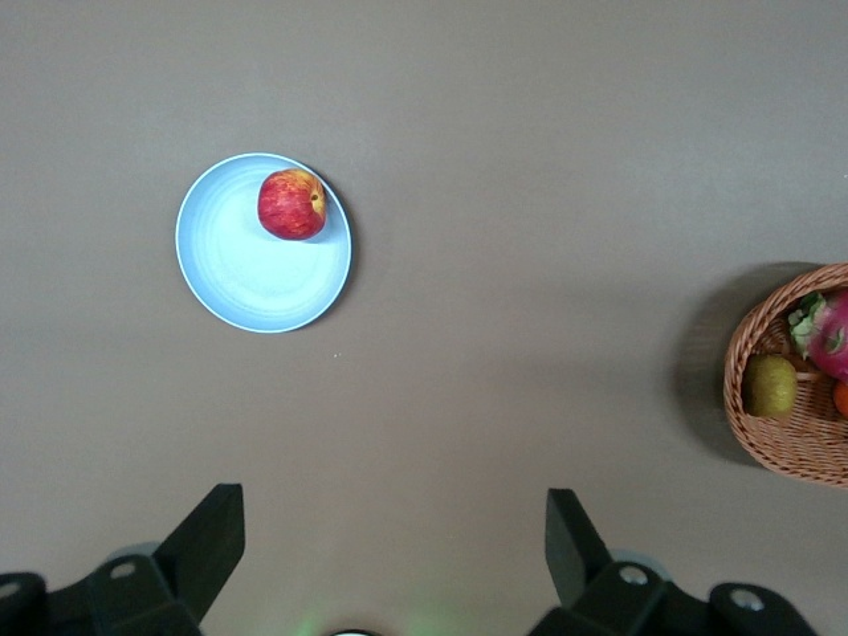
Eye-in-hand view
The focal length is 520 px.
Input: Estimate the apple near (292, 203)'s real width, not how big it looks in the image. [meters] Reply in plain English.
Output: Side to side, the width of the apple near (292, 203) is about 0.069 meters.
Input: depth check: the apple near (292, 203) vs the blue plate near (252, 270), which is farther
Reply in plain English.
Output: For the apple near (292, 203) versus the blue plate near (252, 270), the deeper object is the blue plate.
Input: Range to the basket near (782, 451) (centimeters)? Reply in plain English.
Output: The camera is separated from the basket near (782, 451) by 58.3 centimeters.
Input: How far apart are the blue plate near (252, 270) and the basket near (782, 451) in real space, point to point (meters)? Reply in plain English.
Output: The straight-line distance between the blue plate near (252, 270) and the basket near (782, 451) is 0.645 meters.
